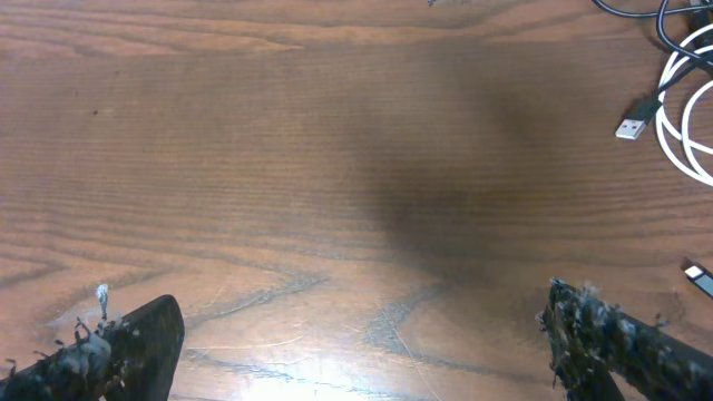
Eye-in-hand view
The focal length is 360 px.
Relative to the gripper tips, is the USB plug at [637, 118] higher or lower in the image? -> In the image, the USB plug at [637, 118] appears higher than the gripper tips.
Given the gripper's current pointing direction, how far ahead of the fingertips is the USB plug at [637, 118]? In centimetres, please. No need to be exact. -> Still 18 cm.
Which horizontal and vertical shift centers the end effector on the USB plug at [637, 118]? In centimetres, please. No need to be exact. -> The move is 19 cm right and 2 cm up.
